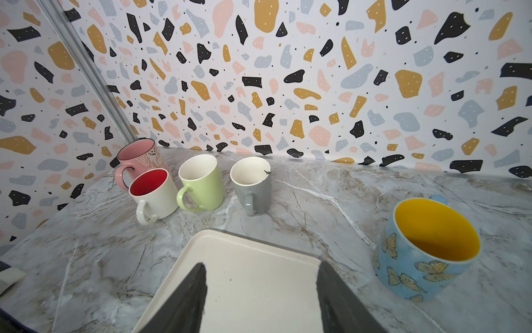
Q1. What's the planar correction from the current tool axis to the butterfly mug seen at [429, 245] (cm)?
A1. Aligning the claw with the butterfly mug seen at [429, 245] in gripper coordinates takes 24.3 centimetres right and 13.1 centimetres down.

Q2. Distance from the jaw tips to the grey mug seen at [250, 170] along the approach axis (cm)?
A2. The grey mug seen at [250, 170] is 29.2 centimetres ahead.

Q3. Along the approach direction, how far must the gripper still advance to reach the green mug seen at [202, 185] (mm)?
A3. Estimated 257 millimetres.

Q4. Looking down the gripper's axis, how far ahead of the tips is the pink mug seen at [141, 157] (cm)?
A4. 33.1 centimetres in the pointing direction.

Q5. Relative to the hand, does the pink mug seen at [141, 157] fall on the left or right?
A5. Left, as far as I can tell.

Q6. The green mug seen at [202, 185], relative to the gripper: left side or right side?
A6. Pretty sure it's left.

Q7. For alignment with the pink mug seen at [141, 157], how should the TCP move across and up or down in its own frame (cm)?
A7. To line the gripper up with the pink mug seen at [141, 157] in its own frame, it should move 28.4 centimetres left and 9.1 centimetres down.

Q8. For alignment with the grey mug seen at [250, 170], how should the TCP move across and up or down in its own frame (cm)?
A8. The sideways and vertical offset from the gripper's axis to the grey mug seen at [250, 170] is 2.8 centimetres left and 10.0 centimetres down.

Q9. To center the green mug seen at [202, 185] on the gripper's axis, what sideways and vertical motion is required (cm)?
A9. To line the gripper up with the green mug seen at [202, 185] in its own frame, it should move 12.3 centimetres left and 11.4 centimetres down.

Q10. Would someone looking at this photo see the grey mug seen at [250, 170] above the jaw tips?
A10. Yes.

